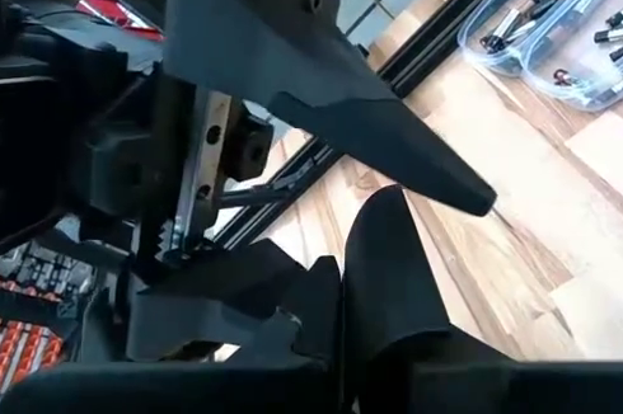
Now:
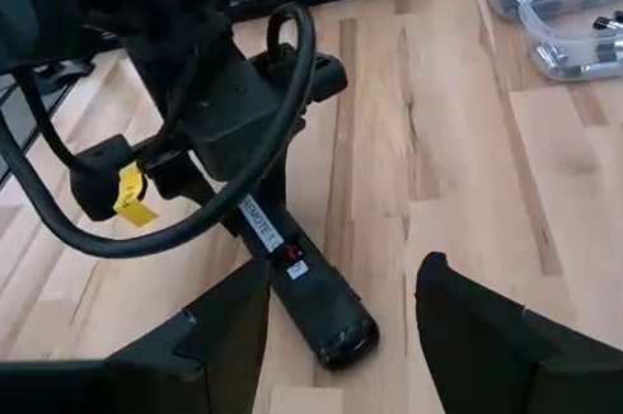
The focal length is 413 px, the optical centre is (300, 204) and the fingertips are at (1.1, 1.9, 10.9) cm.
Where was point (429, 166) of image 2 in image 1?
[543, 250]
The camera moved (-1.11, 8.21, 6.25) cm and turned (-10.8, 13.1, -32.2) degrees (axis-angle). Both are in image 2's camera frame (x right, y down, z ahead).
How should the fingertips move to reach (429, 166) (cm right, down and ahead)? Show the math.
Match in image 1: (543, 250)
Lens distortion: small
Without the rotation = (543, 250) rotated by (10.8, -13.1, 32.2) degrees = (396, 259)
Disparity in y = 259 - 166 = 93 px
Pixels from centre = 259 - 204 = 55 px
Depth = (focal length * move down - pixels from centre * move ahead) / disparity = (413 * 8.21 - 55 * 6.25) / 93 = (3390.73 - 343.75) / 93 = 3046.98 / 93 = 32.8 cm
Right of the camera = (x - centre x) * depth / focal length = (429 - 300) * 32.8 / 413 = 10.2 cm
Down from the camera = (y - centre y) * depth / focal length = (166 - 204) * 32.8 / 413 = -3.0 cm
From the fingertips = (right, down, depth) - fingertips = (10.2, -3.0, 32.8) - (1.1, 1.9, 10.9) = (9.1, -4.9, 21.9) cm
Is that point where the fingertips would close? no
